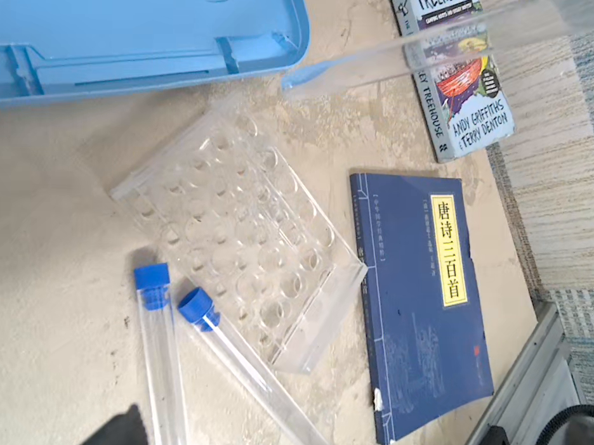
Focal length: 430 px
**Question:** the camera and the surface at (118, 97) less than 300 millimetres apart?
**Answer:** Yes.

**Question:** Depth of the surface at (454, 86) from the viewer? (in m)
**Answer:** It's roughly 0.403 metres from the lens.

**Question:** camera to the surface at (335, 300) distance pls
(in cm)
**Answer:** Depth: 29.6 centimetres.

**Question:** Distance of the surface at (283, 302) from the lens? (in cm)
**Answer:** I'd estimate 27.5 centimetres.

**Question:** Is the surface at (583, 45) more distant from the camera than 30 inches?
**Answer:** No.

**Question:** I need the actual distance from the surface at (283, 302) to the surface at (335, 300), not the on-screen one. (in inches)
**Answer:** The distance is about 1.6 inches.

